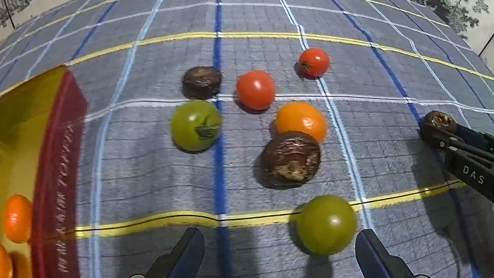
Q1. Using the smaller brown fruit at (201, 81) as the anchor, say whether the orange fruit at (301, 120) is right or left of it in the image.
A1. Right.

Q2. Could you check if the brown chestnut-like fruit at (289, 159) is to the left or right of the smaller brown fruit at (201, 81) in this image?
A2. Right.

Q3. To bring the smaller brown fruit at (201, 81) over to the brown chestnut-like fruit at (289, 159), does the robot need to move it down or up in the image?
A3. Down.

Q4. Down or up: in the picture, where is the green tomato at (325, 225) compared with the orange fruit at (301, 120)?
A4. Down.

